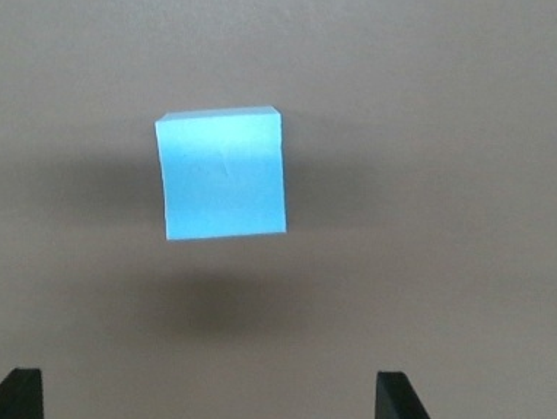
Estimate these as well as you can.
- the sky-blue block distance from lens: 27.8 cm
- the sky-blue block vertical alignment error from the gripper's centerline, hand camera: up by 5.8 cm
